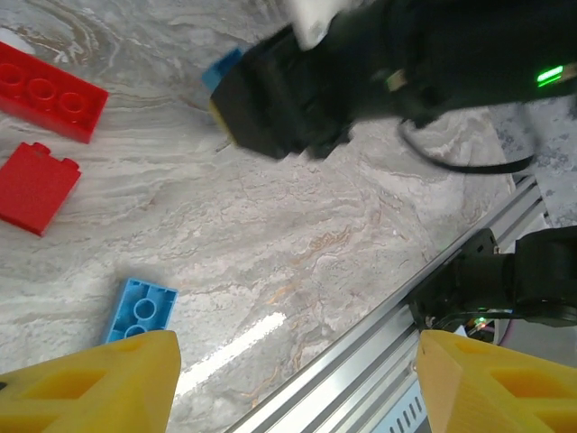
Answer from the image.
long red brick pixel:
(50, 90)
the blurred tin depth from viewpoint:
Not in this picture.
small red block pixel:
(36, 185)
